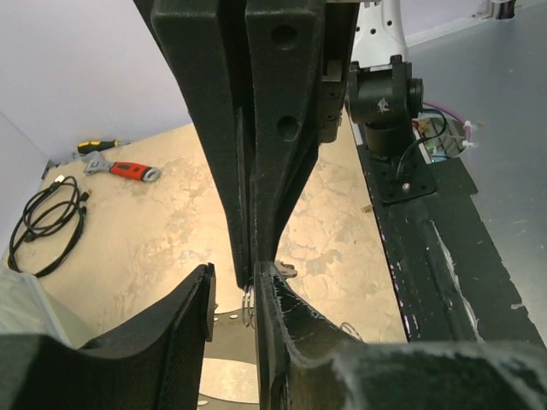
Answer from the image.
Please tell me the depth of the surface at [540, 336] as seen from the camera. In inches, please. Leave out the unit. 13.5
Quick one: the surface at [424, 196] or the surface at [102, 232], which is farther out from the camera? surface at [102, 232]
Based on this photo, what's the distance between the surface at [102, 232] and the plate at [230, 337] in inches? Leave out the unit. 13.6
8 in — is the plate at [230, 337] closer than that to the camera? nope
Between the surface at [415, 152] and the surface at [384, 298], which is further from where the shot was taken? surface at [415, 152]
